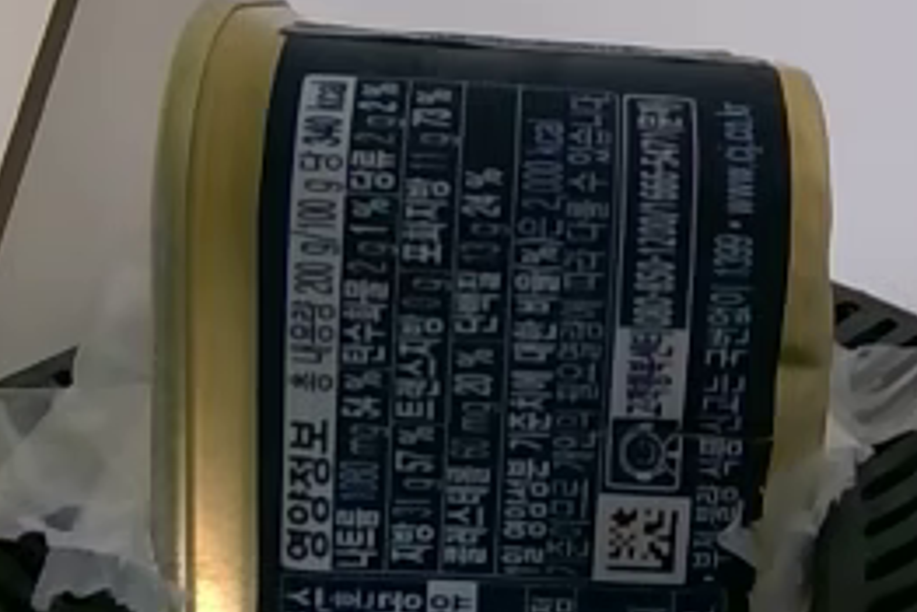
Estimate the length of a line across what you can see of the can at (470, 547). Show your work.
Real span: about 4.1 cm
Edge pixels: (159, 547), (722, 547)
Apparent span = 722 - 159 = 563 px
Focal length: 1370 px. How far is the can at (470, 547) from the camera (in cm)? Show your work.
Depth = focal length * real span / apparent span = 1370 * 4.1 / 563 = 10.0 cm
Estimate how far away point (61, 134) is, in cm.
90.8
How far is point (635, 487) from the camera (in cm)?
10.0
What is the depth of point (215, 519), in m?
0.10
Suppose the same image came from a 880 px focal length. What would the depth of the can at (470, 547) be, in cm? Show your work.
Depth = focal length * real span / apparent span = 880 * 4.1 / 563 = 6.4 cm
